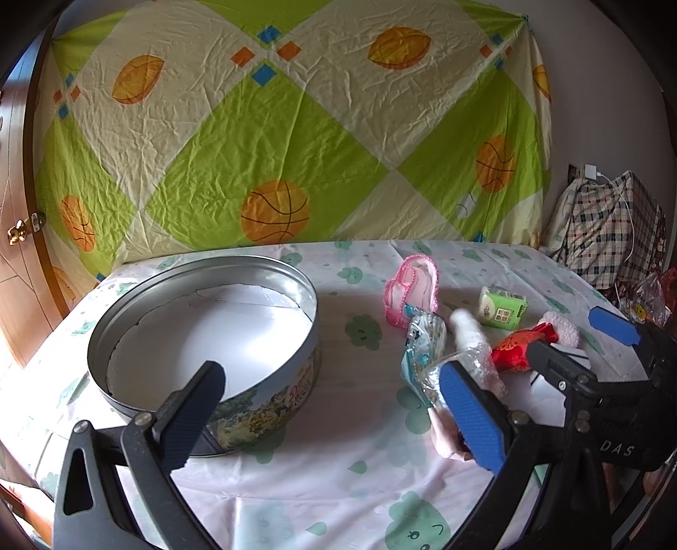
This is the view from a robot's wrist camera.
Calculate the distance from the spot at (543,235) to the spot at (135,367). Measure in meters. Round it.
1.00 m

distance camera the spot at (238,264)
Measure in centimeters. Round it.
35 cm

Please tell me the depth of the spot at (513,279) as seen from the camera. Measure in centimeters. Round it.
43 cm

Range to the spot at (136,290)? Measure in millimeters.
287 mm

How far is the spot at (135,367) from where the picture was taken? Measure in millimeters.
227 mm

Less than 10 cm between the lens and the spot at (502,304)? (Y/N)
N

